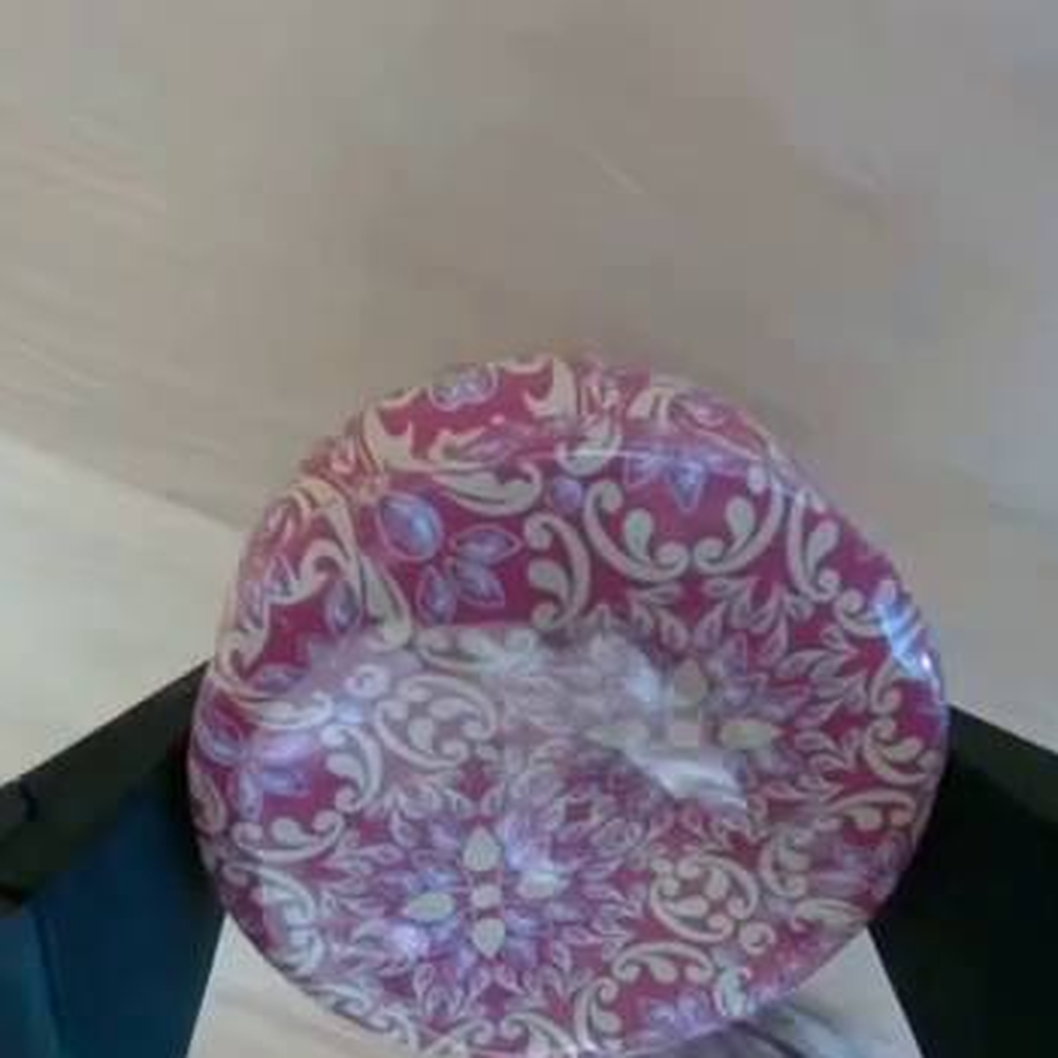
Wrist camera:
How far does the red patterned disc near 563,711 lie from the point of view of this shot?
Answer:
7.6 cm
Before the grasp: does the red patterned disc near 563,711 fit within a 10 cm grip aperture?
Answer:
yes
